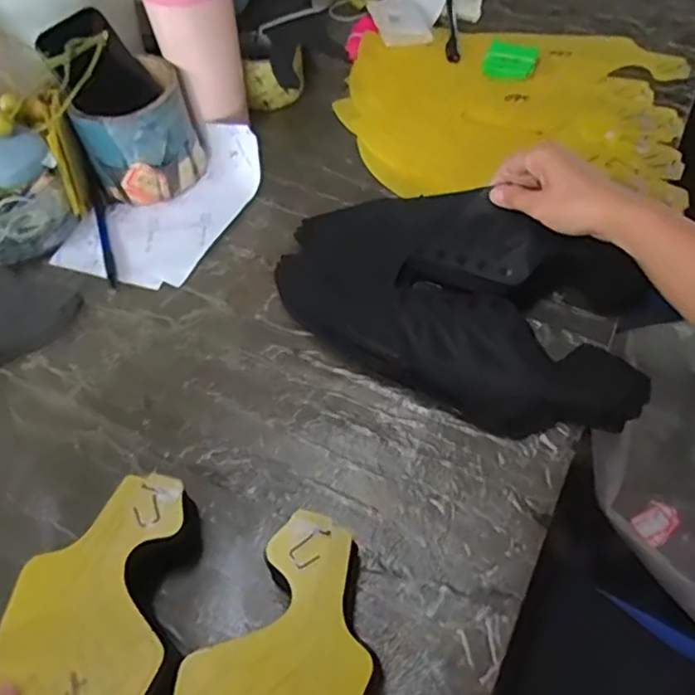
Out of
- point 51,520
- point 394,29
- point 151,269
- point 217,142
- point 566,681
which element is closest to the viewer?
point 51,520

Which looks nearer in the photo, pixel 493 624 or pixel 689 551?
pixel 493 624

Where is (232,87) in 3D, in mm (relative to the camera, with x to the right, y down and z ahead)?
(-118, -266, 658)

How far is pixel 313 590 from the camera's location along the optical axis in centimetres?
39.7

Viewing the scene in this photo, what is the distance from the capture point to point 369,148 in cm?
68.6

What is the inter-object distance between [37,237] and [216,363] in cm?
22.9

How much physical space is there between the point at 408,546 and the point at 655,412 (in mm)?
433

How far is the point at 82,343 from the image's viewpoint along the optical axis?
562mm

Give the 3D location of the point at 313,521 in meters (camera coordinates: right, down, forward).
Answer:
(-0.022, 0.114, 0.424)

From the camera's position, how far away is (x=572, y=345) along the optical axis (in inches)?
20.95

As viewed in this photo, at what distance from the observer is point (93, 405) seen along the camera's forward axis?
20.83 inches

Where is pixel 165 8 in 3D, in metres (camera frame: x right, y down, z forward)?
(-0.163, -0.303, 0.576)

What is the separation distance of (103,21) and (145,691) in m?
0.582

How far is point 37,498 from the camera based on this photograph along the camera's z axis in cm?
48.9

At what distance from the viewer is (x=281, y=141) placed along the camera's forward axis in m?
0.714

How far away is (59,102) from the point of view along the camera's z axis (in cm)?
59.2

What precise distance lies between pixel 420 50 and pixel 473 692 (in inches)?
26.16

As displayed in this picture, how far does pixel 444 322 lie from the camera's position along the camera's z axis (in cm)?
53.1

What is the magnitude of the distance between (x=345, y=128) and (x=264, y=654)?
544 mm

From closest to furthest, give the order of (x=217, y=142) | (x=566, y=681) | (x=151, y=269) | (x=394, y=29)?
1. (x=566, y=681)
2. (x=151, y=269)
3. (x=217, y=142)
4. (x=394, y=29)

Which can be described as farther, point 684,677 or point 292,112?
point 292,112

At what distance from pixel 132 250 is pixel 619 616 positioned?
550mm

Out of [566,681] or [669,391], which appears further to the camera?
[669,391]
